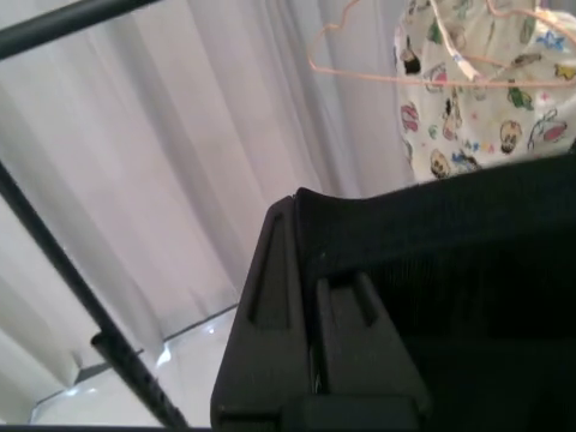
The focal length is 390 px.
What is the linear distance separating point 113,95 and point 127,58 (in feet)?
0.37

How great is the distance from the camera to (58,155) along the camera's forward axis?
1.09 meters

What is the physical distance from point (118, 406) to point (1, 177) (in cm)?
118.6

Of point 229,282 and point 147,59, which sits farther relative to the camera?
point 229,282

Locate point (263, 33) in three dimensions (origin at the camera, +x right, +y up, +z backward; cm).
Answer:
(-7.4, 53.9, -114.4)

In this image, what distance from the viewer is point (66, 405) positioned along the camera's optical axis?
4.525 feet

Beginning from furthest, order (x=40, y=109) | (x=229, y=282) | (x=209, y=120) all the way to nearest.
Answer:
(x=229, y=282) → (x=209, y=120) → (x=40, y=109)

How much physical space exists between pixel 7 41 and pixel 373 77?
3.732 feet

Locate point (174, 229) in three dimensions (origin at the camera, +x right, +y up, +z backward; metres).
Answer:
(-0.402, -0.050, -1.357)

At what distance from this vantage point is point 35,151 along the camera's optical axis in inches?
41.85

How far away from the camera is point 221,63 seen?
1156 mm

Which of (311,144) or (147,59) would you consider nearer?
(147,59)

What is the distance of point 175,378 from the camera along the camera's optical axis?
1.36 meters

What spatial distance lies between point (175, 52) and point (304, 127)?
1.582 feet

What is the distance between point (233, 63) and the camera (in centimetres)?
117.0

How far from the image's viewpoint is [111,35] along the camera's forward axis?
996mm

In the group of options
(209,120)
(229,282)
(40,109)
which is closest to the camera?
(40,109)

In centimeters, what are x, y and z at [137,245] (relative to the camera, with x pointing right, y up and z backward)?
(-52.6, -10.3, -132.6)

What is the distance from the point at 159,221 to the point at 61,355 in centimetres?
65.6

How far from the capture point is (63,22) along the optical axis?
422mm

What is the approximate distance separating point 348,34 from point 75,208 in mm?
1023

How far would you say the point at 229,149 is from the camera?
51.73 inches
